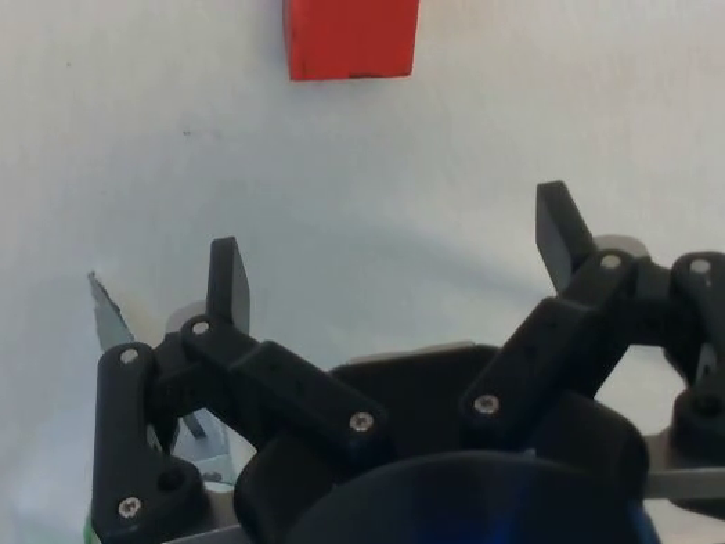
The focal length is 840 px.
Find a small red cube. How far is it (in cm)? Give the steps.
Pixel: (352, 38)
Edge pixels: (285, 40), (414, 40)
Apparent size = 414 - 285 = 129 px
Actual size ~ 5.0 cm
Depth = focal length * actual size / apparent size = 840 * 5.0 / 129 = 32.6 cm
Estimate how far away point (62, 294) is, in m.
0.47
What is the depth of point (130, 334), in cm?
48.4
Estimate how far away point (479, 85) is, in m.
0.40
